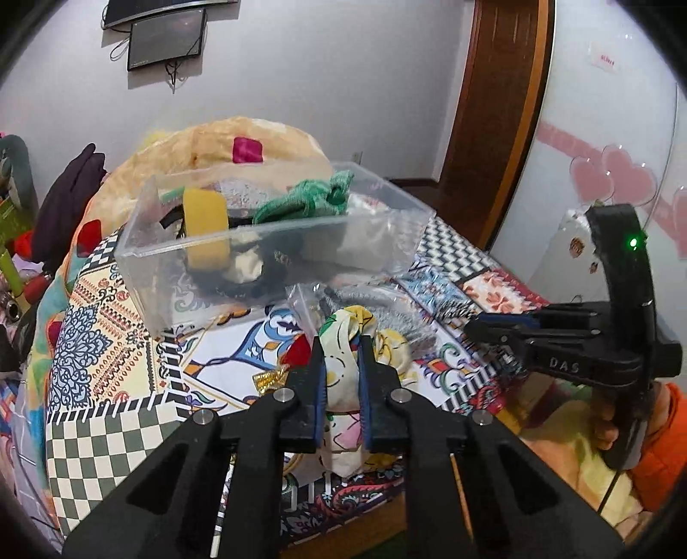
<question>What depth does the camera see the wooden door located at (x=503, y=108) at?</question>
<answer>About 53.9 inches.</answer>
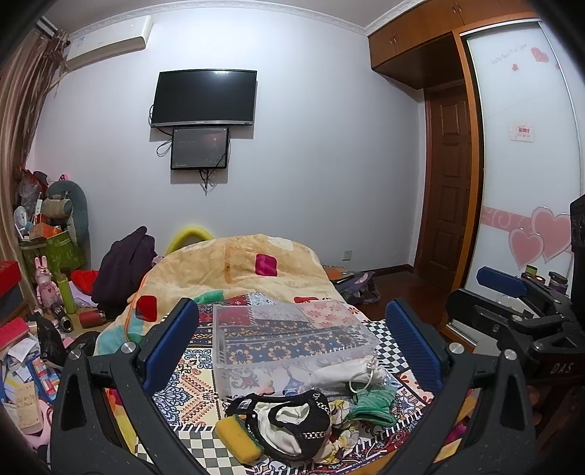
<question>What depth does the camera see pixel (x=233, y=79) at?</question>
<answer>About 49.3 inches.</answer>
